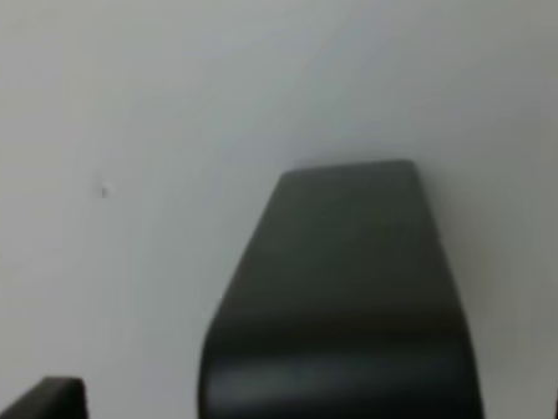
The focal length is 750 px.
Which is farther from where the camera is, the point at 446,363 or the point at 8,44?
the point at 8,44

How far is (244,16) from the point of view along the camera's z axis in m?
0.17

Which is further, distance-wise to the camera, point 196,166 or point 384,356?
point 196,166

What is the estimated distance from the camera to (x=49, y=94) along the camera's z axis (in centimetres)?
18.4

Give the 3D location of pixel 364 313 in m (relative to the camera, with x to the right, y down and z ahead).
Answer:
(0.011, 0.013, 0.092)

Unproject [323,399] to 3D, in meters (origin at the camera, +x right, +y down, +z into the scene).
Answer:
(0.005, 0.022, 0.087)

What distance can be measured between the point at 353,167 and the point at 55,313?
8.8cm

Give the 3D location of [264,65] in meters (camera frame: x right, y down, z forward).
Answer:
(-0.003, -0.034, 0.177)

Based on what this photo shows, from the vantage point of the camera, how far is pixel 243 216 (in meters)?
0.19

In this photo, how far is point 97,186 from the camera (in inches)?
7.44

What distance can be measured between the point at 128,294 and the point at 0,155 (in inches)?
1.84

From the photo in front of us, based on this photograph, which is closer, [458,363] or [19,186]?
[458,363]

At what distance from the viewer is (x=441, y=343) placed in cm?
8.8

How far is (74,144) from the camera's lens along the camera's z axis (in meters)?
0.19

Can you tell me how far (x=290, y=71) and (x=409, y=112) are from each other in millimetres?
30

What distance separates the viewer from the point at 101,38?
17.9 cm

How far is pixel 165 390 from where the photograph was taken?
20.3 centimetres

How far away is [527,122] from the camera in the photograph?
176 mm

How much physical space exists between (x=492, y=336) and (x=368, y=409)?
11.4cm
